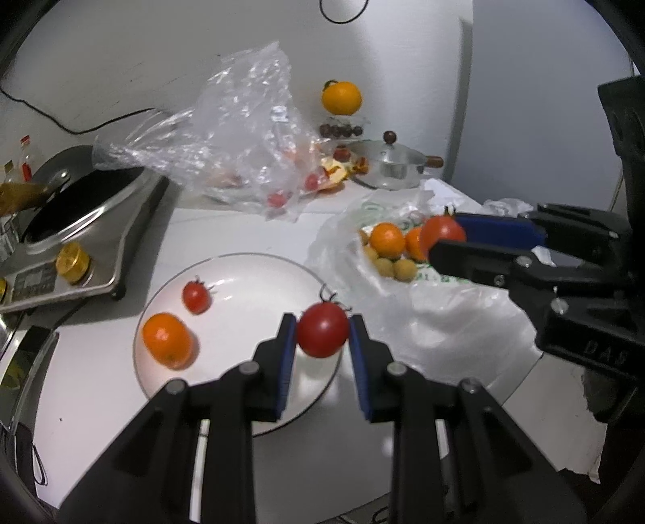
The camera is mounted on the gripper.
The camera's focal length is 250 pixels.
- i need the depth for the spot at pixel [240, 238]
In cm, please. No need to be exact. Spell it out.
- Thirty-two centimetres.
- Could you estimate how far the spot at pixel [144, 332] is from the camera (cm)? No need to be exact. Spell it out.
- Fifteen centimetres.
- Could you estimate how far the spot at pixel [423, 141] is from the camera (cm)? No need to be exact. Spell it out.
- Seventy-eight centimetres.
